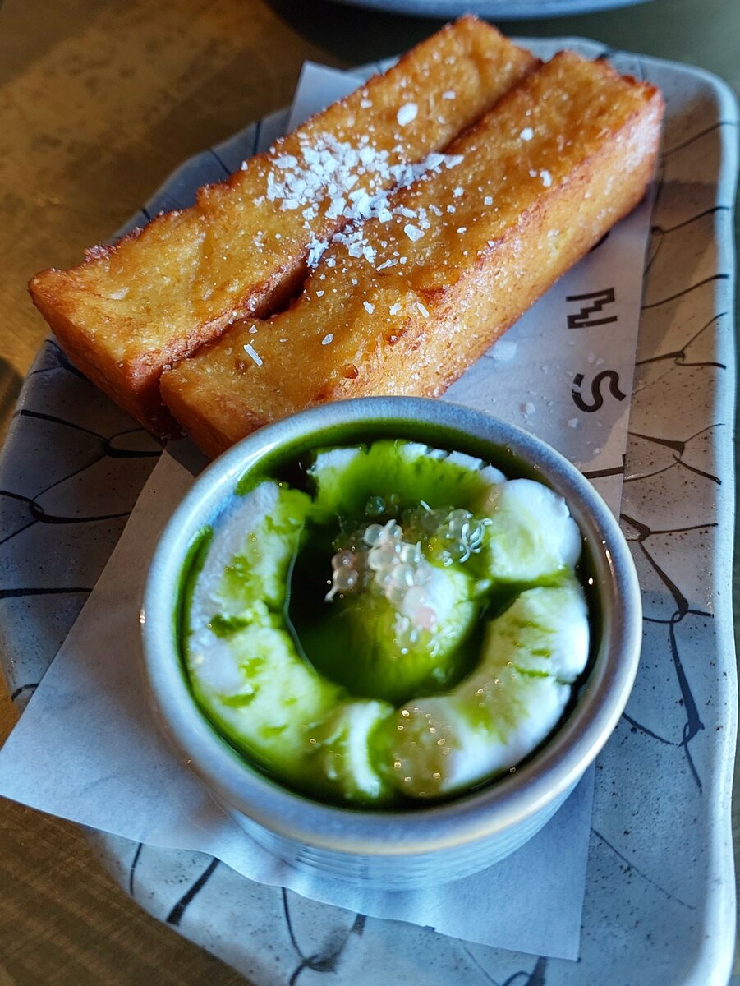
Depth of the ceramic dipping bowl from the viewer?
180 mm
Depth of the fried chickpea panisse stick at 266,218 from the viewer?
272 mm
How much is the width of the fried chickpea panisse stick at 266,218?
26 mm
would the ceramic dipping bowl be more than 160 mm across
no
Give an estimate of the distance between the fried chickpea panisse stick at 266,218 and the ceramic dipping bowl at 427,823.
141 mm
